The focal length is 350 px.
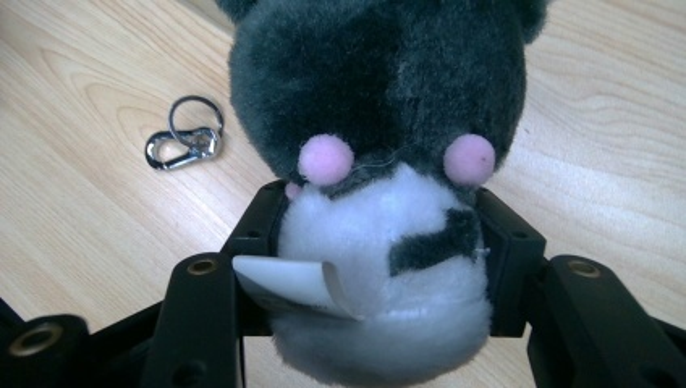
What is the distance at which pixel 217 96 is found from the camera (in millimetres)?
210

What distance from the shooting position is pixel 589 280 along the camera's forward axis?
6.3 centimetres

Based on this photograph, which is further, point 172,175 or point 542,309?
point 172,175

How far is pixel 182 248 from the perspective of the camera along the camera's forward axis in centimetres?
20.2

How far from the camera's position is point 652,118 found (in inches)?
6.72

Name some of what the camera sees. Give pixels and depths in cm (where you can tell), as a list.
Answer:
- plush toy (379, 186)
- clasp (182, 138): 20.1 cm

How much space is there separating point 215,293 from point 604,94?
20.3 cm

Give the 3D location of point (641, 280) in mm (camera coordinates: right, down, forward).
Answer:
(141, 41, 164)

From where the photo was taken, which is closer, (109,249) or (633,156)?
(633,156)

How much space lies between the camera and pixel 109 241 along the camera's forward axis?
0.689 ft

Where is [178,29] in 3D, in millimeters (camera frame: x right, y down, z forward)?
(-102, -103, 219)

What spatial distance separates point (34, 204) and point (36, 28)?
0.120 metres

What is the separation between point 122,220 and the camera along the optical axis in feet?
0.690

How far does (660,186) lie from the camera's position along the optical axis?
16.7 cm

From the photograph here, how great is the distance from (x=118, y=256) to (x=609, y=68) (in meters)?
0.288

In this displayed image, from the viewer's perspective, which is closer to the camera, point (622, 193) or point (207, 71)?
point (622, 193)

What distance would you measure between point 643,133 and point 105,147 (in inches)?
11.74

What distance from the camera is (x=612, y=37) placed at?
6.99 inches
